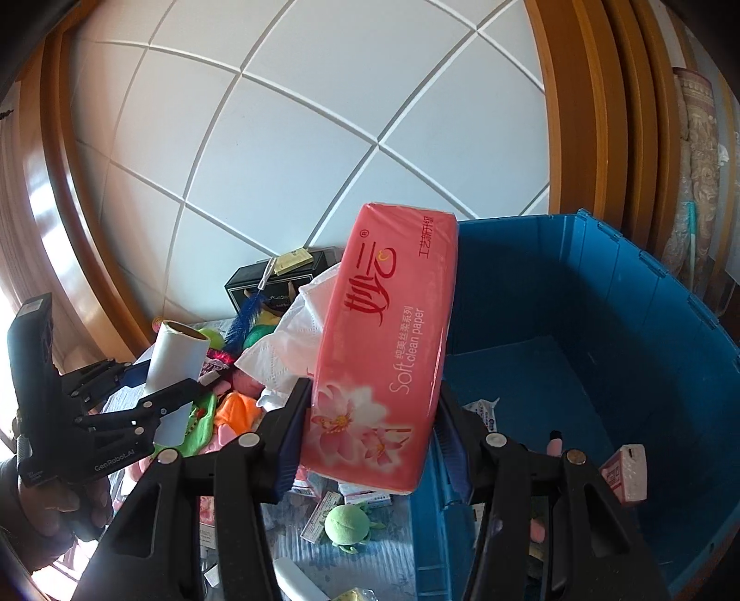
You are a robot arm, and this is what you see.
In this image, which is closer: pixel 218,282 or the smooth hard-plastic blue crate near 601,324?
the smooth hard-plastic blue crate near 601,324
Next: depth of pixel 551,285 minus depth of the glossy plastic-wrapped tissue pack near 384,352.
16.6 inches
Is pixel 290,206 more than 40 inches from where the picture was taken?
no
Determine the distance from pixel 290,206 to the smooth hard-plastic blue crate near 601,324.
31.0 inches
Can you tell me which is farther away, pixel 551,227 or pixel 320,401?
pixel 551,227
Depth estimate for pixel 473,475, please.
2.6 inches
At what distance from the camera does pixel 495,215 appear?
27.5 inches
